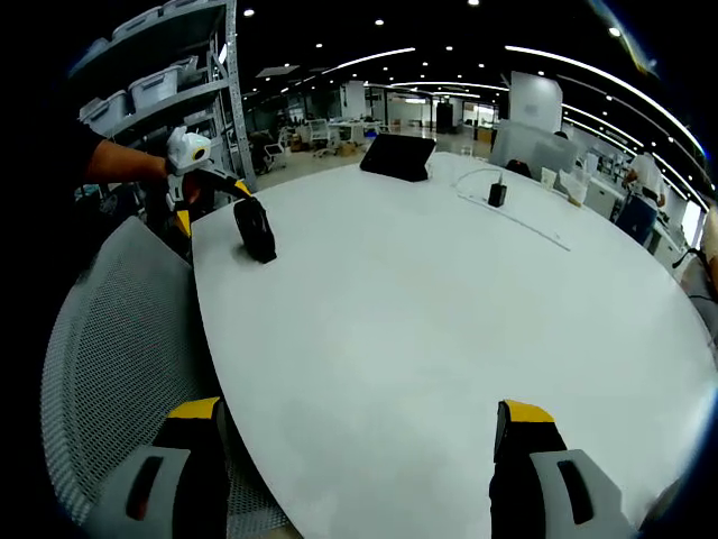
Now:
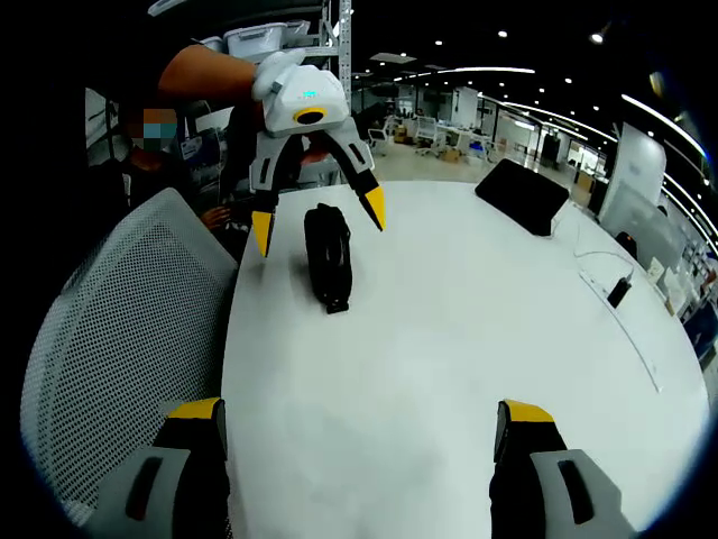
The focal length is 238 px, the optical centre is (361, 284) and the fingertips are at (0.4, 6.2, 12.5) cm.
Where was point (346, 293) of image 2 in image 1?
[272, 247]
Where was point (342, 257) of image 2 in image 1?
[264, 224]
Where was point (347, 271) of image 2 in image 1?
[270, 235]
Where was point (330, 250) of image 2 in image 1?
[255, 220]
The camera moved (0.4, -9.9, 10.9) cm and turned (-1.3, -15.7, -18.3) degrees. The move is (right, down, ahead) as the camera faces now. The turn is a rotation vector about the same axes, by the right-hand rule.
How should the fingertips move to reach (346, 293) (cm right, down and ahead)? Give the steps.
Same point in image 1: (272, 247)
Lens distortion: too large to triangulate
Depth ≈ 25.3 cm
Right of the camera = (x − centre x) × depth ÷ focal length = (346 − 361) × 25.3 ÷ 238 = -1.6 cm
Down from the camera = (y − centre y) × depth ÷ focal length = (293 − 284) × 25.3 ÷ 238 = 1.0 cm
From the fingertips = (right, down, depth) − fingertips = (-1.6, 1.0, 25.3) − (0.4, 6.2, 12.5) = (-2.0, -5.2, 12.8) cm
Would closing now pinch that exact spot? no
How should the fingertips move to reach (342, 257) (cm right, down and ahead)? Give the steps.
Same point in image 1: (264, 224)
Lens distortion: too large to triangulate
Depth ≈ 24.7 cm
Right of the camera = (x − centre x) × depth ÷ focal length = (342 − 361) × 24.7 ÷ 238 = -2.0 cm
Down from the camera = (y − centre y) × depth ÷ focal length = (257 − 284) × 24.7 ÷ 238 = -2.8 cm
From the fingertips = (right, down, depth) − fingertips = (-2.0, -2.8, 24.7) − (0.4, 6.2, 12.5) = (-2.4, -9.0, 12.2) cm
Would closing now pinch that exact spot? no
